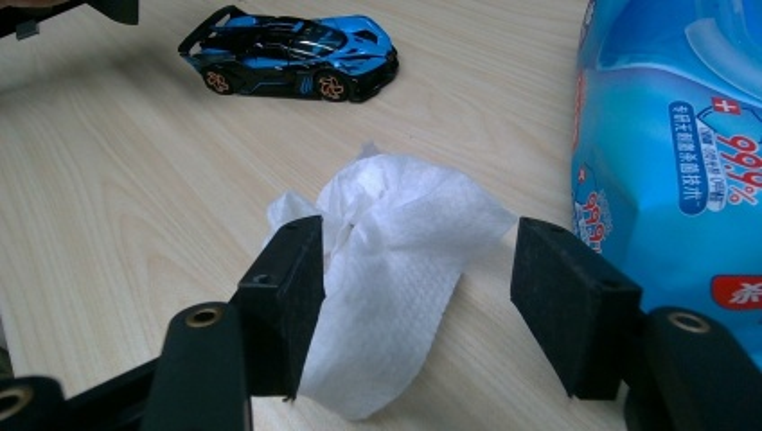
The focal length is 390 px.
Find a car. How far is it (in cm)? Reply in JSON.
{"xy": [324, 58], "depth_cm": 24.8}
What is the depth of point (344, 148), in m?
0.23
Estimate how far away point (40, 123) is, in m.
0.30
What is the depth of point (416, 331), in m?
0.12
